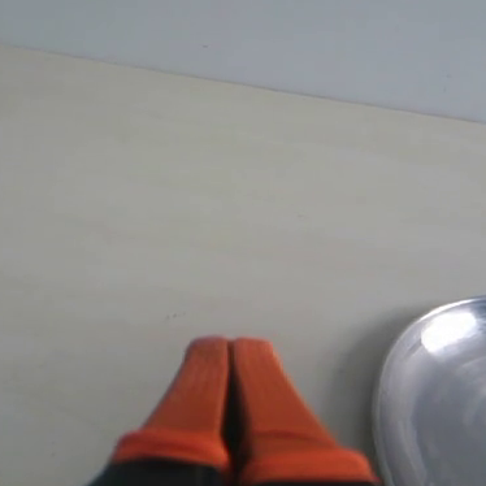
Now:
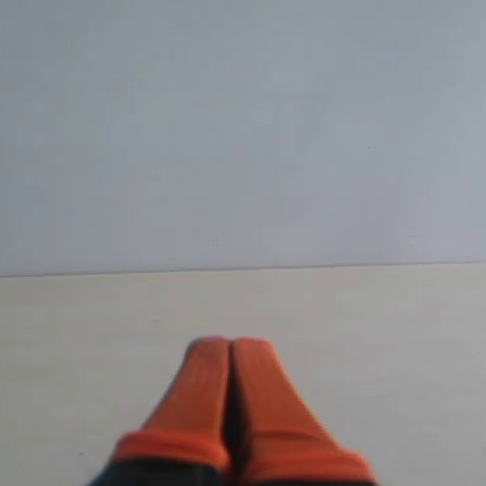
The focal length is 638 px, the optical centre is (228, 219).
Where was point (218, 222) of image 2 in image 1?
[454, 51]
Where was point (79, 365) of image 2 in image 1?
[294, 150]
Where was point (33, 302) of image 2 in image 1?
[248, 98]
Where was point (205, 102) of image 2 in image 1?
out of view
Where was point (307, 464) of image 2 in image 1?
on the gripper
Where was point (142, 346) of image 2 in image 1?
[357, 150]
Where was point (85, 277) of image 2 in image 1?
[299, 92]
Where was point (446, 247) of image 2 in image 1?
out of view
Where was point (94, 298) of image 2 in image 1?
[308, 107]
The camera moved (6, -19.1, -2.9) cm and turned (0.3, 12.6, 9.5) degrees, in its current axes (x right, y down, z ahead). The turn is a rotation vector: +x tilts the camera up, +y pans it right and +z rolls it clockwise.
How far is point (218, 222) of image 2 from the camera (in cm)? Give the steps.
Same point in image 1: (454, 51)
Lens distortion: small
With the camera's turn undone = (454, 51) rotated by (-0.3, -12.6, -9.5) degrees = (277, 40)
Parallax in y = 40 - 222 = -182 px
Pixels from centre = 40 - 219 = -179 px
Depth = (focal length · move down - pixels from centre · move ahead) / parallax = (638 · (-19.1) - (-179) · (-2.9)) / (-182) = (-12185.8 - 519.1) / (-182) = -12704.9 / (-182) = 69.8 cm
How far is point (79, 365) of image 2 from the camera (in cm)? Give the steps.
Same point in image 1: (294, 150)
Lens distortion: small
With the camera's turn undone = (294, 150) rotated by (-0.3, -12.6, -9.5) degrees = (142, 155)
Parallax in y = 155 - 365 = -210 px
Pixels from centre = 155 - 219 = -64 px
Depth = (focal length · move down - pixels from centre · move ahead) / parallax = (638 · (-19.1) - (-64) · (-2.9)) / (-210) = (-12185.8 - 185.6) / (-210) = -12371.4 / (-210) = 58.9 cm
